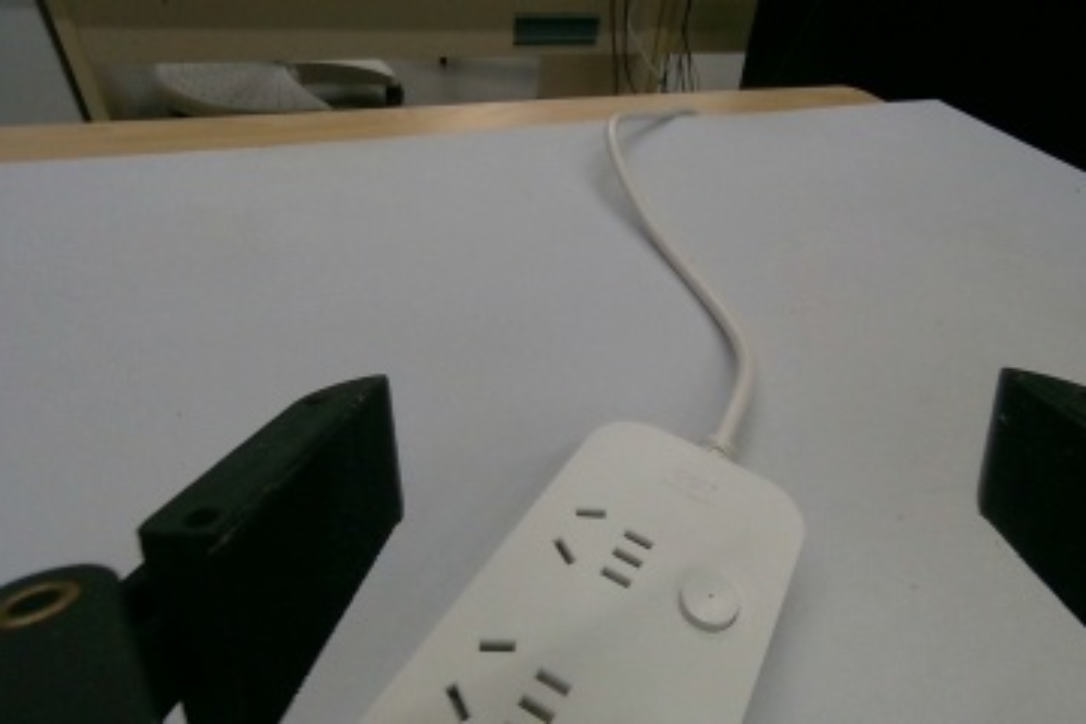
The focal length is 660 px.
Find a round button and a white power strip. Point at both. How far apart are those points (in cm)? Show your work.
Round button: pixel (707, 595), depth ≈ 15.6 cm
White power strip: pixel (610, 622), depth ≈ 14.9 cm
Offset in the image plane ≈ 2.3 cm
Depth offset = 15.6 - 14.9 = 0.7 cm
Total distance = √(offset in the image plane² + depth offset²) = √(2.3² + 0.7²) = 2.4 cm
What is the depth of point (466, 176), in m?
0.372
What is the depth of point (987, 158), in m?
0.531
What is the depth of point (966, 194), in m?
0.464
